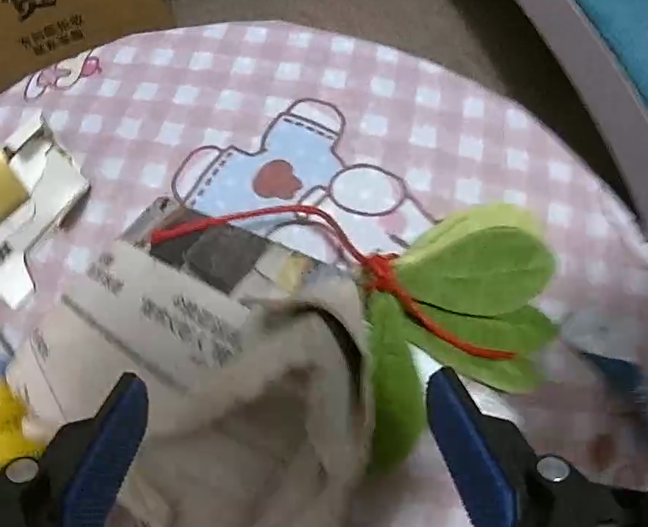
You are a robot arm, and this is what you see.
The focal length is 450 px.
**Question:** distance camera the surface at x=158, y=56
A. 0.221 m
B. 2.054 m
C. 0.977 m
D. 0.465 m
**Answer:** A

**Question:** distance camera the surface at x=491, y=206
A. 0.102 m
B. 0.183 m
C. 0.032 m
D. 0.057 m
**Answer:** B

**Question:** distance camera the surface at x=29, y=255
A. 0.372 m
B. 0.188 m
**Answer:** B

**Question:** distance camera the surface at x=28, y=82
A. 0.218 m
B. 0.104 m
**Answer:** A

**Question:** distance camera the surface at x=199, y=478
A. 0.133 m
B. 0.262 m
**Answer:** A

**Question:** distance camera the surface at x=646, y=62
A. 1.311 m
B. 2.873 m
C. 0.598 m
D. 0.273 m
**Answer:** C

